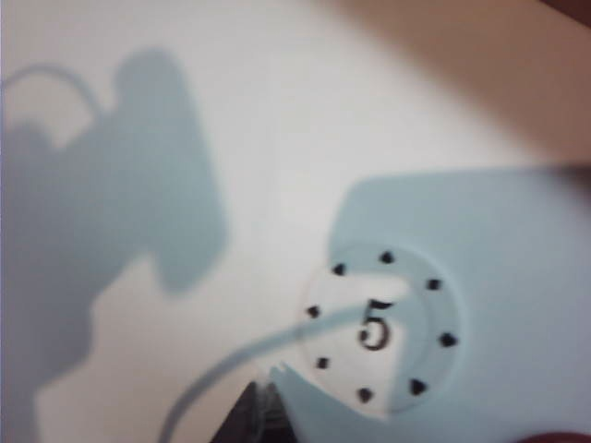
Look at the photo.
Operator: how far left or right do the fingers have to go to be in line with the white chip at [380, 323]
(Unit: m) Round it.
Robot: Right 0.03 metres.
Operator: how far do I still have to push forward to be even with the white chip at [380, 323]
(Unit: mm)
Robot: 13 millimetres.
